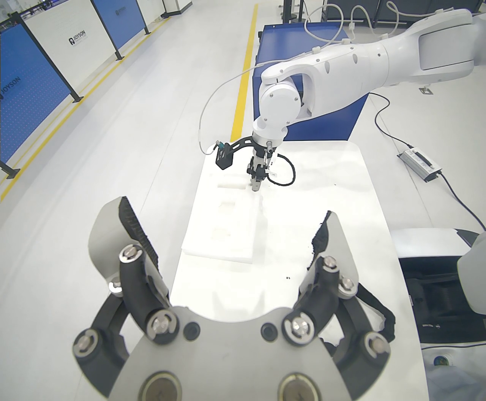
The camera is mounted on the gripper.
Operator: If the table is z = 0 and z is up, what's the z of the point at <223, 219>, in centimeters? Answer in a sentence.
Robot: It's 3.1 cm up.
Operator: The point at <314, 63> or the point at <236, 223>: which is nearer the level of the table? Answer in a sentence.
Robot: It's the point at <236, 223>.
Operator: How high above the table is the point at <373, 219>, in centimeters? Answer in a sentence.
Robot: Its height is 0.0 cm.
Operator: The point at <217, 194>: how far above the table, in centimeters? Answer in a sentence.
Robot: Its height is 3.2 cm.
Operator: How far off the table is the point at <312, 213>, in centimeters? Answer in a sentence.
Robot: Its height is 0.0 cm.
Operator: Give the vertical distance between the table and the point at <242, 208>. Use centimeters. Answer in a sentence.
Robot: It's 3.5 cm up.
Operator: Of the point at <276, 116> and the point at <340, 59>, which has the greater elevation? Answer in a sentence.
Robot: The point at <340, 59> is higher.
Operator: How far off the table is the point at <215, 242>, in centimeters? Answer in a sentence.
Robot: Its height is 3.1 cm.
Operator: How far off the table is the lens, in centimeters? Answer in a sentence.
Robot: The camera is at 51.4 cm.
